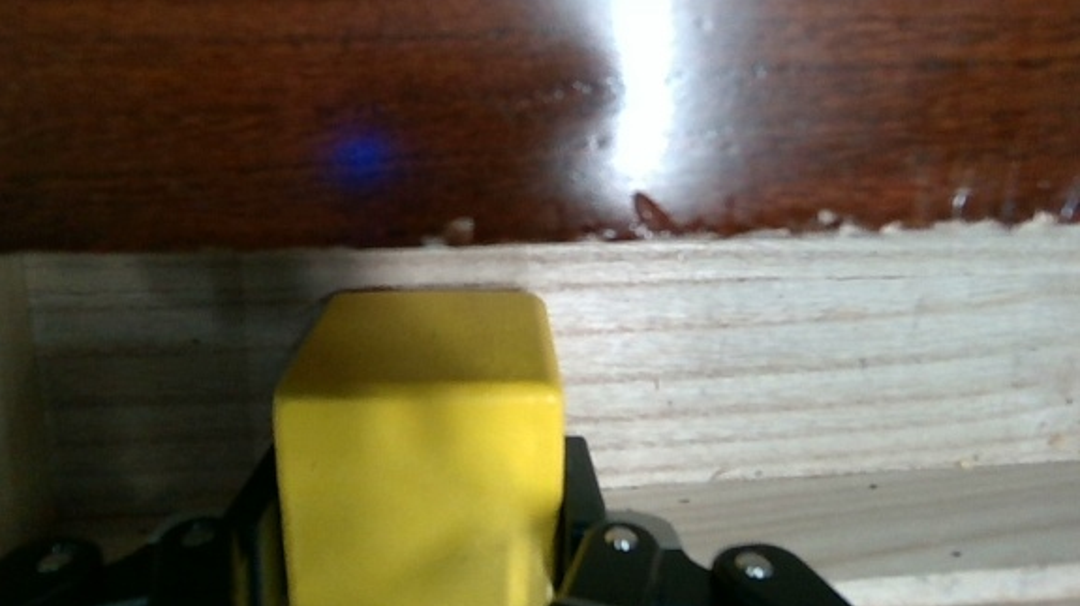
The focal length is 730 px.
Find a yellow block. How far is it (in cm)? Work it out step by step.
Pixel: (417, 400)
Endpoints: (278, 460), (562, 460)
Apparent span = 562 − 278 = 284 px
Actual span ≈ 4.8 cm
Distance = focal length × actual span / apparent span = 730 × 4.8 / 284 = 12.3 cm
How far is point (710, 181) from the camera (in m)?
0.083
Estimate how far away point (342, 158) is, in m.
0.079
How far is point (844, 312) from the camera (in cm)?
18.4
